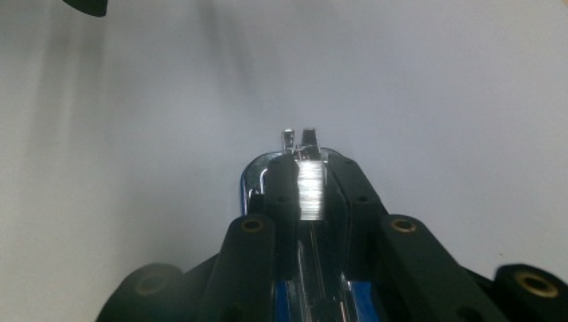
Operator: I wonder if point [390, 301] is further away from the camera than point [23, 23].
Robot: no
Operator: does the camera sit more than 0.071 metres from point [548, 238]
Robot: yes
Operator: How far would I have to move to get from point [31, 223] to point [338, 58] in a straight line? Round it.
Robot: 0.20 metres
